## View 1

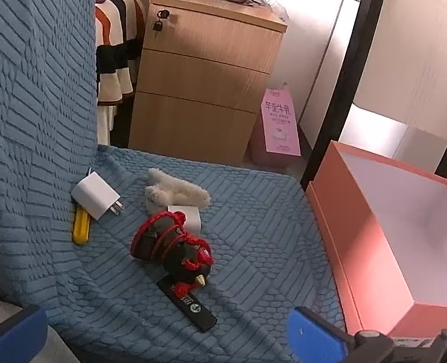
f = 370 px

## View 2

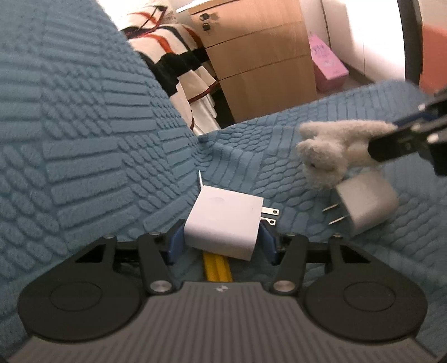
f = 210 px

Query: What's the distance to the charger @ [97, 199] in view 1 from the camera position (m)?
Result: ~0.448 metres
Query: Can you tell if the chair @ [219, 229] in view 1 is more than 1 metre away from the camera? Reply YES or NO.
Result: NO
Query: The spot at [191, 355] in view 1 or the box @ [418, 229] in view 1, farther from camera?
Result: The box @ [418, 229] in view 1
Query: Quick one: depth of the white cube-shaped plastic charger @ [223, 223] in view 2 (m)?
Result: ~0.126 metres
